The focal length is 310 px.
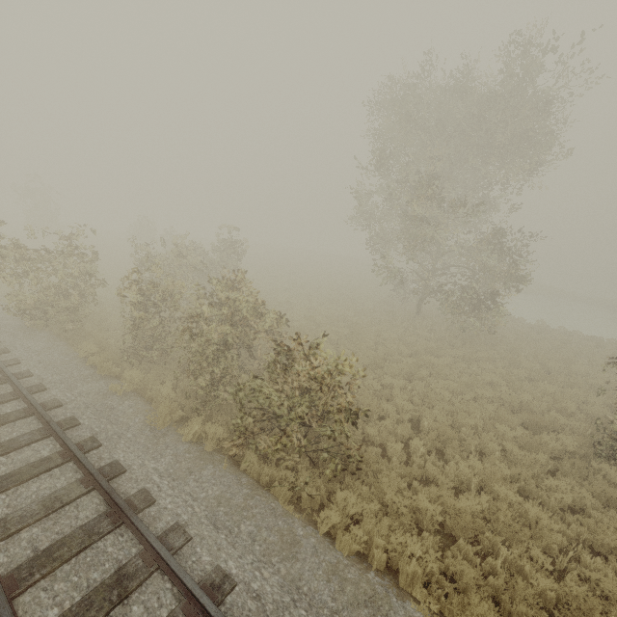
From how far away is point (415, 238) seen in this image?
628 inches

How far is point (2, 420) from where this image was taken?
6.90 m

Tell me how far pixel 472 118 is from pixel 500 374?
461 inches

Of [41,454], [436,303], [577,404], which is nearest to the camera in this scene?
[41,454]

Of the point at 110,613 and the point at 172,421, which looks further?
the point at 172,421

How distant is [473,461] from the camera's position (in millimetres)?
8180

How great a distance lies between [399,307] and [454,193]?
8440 millimetres

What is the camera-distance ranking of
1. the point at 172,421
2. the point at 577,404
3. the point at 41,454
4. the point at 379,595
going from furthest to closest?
the point at 577,404
the point at 172,421
the point at 41,454
the point at 379,595

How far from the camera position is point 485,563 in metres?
5.73

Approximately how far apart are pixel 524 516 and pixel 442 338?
1098 centimetres

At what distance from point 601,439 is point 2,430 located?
50.3 ft

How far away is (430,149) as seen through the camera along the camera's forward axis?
15.1 metres

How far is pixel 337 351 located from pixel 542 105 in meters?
15.0

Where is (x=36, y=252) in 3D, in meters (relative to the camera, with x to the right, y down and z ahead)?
(-10.12, -2.10, 11.46)

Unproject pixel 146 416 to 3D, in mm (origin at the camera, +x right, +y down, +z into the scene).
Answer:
(-3865, 2580, 7340)

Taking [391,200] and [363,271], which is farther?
[363,271]

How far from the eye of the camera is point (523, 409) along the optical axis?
37.5 ft

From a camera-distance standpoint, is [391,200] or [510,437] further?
[391,200]

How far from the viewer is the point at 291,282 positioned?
2747cm

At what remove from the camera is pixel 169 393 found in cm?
920

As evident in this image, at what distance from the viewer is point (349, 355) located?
13.8 m

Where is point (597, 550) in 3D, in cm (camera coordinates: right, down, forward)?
(595, 500, 636)
